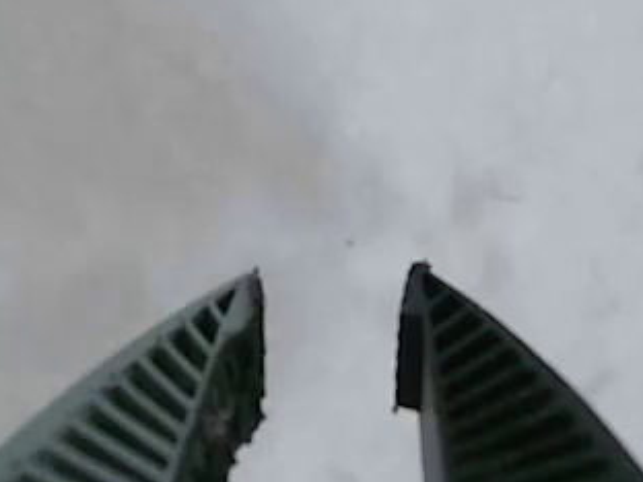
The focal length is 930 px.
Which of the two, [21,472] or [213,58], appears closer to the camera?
[21,472]

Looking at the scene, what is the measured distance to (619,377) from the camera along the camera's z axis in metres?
0.148

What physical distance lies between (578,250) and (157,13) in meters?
0.073

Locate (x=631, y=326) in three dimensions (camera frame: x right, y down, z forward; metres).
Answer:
(0.048, 0.013, 0.146)

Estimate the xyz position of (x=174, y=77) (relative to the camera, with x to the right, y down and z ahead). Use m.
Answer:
(-0.022, -0.025, 0.138)

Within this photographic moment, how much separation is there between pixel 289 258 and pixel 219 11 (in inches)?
1.54

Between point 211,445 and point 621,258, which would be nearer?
point 211,445

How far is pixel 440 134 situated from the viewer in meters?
0.140

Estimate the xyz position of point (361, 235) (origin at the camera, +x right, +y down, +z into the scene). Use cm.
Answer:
(0.6, -0.1, 14.3)

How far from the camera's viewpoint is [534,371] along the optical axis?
0.106m

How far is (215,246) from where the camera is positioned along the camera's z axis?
0.143m

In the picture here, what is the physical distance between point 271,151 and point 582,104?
4.8 cm

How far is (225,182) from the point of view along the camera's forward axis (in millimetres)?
141

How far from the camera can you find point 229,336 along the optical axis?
11.3cm

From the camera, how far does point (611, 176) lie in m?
0.142

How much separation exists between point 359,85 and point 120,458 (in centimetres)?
6.8

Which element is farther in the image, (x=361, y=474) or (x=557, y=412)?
(x=361, y=474)

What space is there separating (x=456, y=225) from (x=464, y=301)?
0.085 feet

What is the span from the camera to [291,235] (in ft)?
0.469

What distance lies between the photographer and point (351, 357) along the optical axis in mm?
147

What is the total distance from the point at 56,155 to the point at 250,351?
46mm
